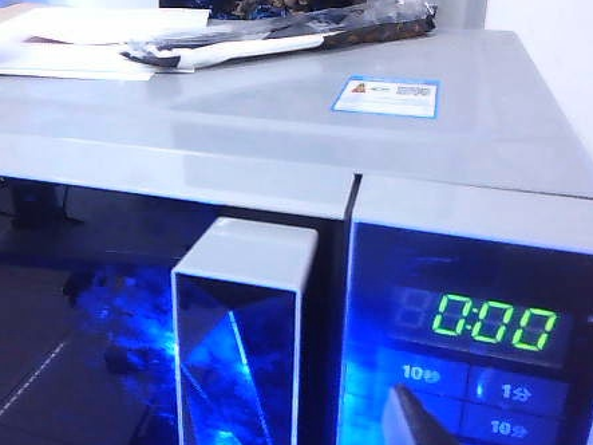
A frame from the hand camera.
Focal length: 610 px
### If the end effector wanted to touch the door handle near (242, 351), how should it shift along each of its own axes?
Right: 0.008 meters, down: 0.053 meters, forward: 0.054 meters.

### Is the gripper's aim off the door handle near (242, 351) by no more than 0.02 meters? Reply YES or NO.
NO.

